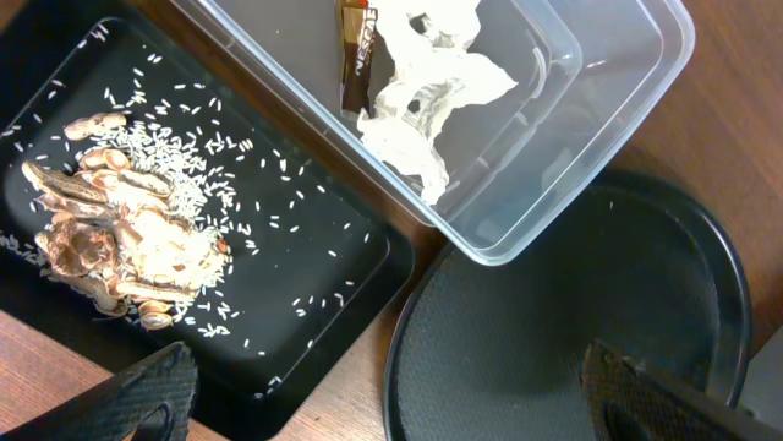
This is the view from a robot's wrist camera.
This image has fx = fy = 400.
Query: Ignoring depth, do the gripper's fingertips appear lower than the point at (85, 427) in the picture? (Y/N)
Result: N
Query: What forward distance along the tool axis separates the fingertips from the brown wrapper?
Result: 20.8 centimeters
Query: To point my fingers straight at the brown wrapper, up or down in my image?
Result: Up
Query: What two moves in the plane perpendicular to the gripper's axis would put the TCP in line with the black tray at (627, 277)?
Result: Right 21.8 centimeters, down 13.6 centimeters
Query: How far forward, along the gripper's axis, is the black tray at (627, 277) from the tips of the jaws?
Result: 23.8 centimeters
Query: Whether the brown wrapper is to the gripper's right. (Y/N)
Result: N
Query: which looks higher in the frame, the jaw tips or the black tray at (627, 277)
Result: The black tray at (627, 277)
